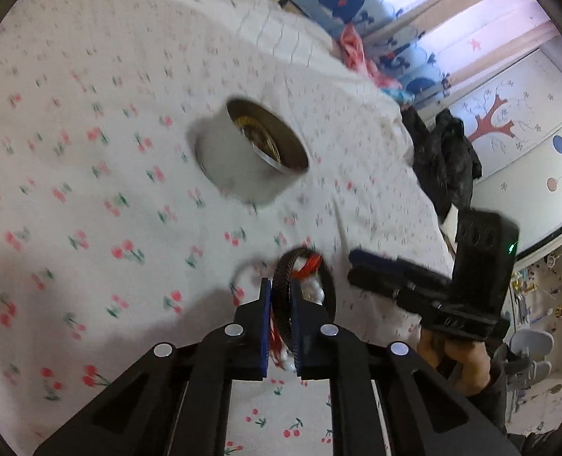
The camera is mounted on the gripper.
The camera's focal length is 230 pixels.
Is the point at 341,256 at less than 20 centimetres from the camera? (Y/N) N
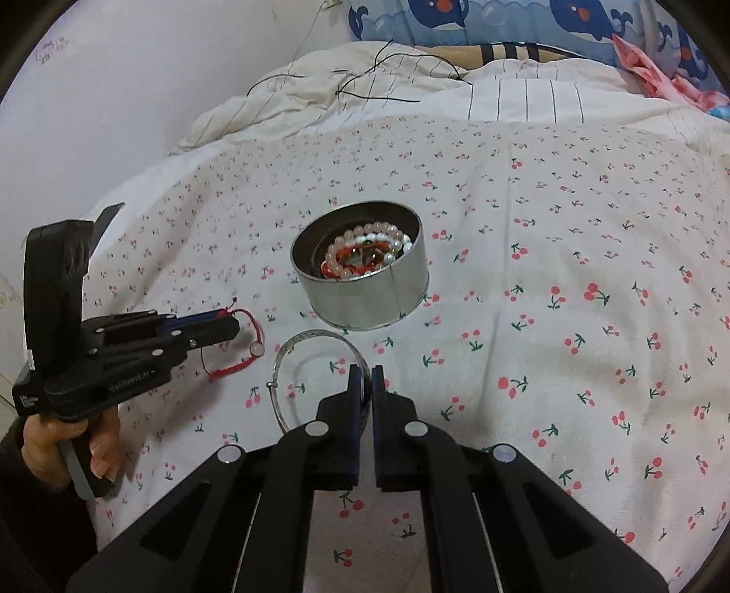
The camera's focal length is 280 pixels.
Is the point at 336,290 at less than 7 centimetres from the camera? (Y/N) N
